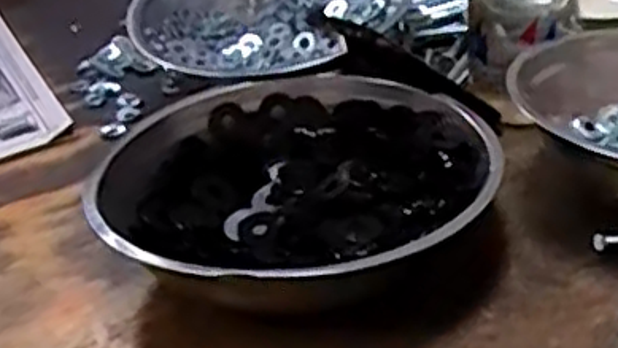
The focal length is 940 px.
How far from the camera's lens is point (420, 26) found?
0.909 m

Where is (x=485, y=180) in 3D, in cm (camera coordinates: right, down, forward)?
(11.3, 0.4, 59.4)

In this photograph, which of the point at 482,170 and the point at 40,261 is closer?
the point at 482,170

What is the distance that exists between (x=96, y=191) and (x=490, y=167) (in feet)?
0.879

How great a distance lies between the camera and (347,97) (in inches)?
29.38

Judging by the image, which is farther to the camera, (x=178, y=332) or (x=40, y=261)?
(x=40, y=261)

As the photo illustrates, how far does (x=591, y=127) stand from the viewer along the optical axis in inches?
27.51

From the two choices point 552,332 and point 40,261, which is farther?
point 40,261

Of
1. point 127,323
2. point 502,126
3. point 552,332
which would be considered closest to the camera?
point 552,332

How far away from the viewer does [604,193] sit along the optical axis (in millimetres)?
610

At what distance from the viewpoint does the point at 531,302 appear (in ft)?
1.864

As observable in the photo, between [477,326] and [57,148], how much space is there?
1.440 ft

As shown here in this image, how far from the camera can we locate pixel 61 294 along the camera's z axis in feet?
2.097

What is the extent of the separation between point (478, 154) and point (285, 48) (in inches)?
12.18

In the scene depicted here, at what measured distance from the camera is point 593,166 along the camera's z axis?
0.622m

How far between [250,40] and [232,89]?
14.9cm

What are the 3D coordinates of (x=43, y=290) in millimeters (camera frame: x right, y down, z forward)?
(-176, 77, 645)

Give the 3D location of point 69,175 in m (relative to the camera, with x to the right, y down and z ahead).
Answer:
(-0.195, 0.001, 0.782)

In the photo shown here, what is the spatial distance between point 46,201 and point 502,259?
1.183 feet

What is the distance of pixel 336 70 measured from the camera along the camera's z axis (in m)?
0.734

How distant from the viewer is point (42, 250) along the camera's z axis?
2.262 ft

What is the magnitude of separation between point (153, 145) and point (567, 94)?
309 mm

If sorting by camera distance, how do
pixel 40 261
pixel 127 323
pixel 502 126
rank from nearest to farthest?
pixel 127 323, pixel 40 261, pixel 502 126
